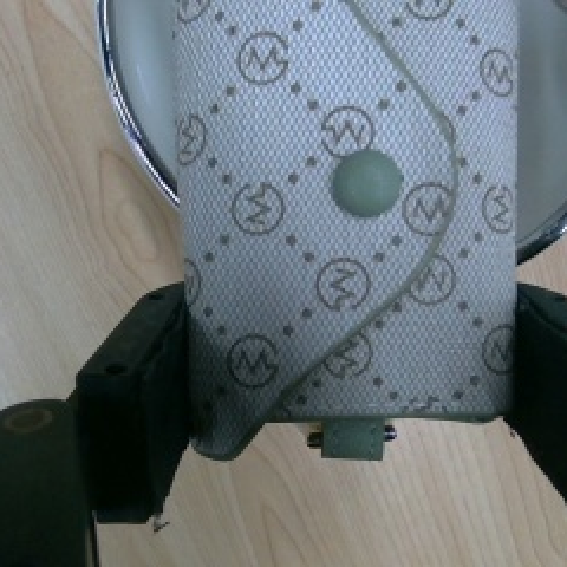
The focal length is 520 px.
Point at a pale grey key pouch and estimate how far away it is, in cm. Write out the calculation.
Position in the image: (350, 201)
Opposite edges: (185, 229), (513, 229)
Apparent span = 513 - 185 = 328 px
Real span: about 5.2 cm
Depth = focal length * real span / apparent span = 520 * 5.2 / 328 = 8.2 cm
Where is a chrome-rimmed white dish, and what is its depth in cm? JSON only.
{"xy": [135, 142], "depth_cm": 12.4}
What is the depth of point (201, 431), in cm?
8.5
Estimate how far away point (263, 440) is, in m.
0.224
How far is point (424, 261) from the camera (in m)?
0.080
